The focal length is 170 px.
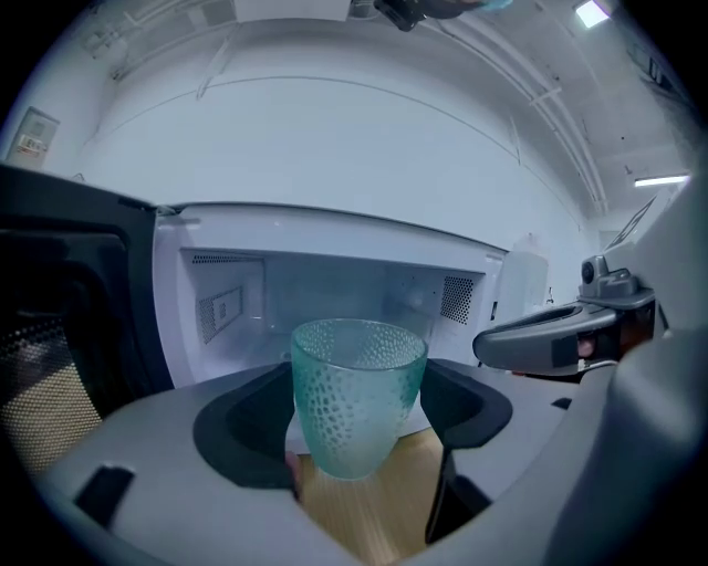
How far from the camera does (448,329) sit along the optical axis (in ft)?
0.658

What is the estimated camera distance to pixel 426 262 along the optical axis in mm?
128

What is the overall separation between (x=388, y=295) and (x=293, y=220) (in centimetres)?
30.7

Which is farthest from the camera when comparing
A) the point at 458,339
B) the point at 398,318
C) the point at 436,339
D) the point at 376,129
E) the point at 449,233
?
the point at 398,318

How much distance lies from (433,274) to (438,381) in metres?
0.202

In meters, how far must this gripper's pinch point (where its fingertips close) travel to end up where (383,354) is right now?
0.017

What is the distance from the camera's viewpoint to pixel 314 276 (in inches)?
14.05

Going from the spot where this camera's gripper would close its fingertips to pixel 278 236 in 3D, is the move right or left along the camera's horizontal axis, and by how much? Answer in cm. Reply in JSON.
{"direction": "left", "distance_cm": 5.6}

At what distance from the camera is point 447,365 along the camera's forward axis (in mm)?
69

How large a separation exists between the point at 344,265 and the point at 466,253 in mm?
260

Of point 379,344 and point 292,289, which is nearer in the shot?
point 379,344

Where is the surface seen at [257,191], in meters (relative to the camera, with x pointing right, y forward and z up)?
(-0.061, 0.088, 0.057)

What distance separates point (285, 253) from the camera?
10.5cm

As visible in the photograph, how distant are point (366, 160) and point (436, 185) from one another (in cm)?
6.3

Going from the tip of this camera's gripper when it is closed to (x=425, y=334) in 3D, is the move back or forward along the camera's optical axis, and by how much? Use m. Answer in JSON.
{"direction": "forward", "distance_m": 0.134}

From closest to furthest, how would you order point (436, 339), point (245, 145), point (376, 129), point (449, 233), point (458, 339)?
point (245, 145), point (376, 129), point (449, 233), point (458, 339), point (436, 339)

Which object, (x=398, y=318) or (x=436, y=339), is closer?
(x=436, y=339)

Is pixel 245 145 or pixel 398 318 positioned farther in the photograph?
pixel 398 318

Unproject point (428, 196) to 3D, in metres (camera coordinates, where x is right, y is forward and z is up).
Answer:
(0.059, 0.119, 0.069)

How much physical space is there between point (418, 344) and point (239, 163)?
15.7 cm

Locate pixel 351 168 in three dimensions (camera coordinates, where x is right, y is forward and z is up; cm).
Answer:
(-0.3, 10.1, 7.8)

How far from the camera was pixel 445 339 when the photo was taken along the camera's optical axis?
204 mm

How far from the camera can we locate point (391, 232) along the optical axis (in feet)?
0.380

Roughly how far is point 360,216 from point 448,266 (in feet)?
0.292

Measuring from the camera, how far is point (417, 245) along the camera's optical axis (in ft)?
0.405

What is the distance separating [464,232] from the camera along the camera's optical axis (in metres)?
0.133

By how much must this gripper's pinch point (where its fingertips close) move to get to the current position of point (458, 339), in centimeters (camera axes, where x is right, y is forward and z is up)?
(12.1, 7.3, -1.8)
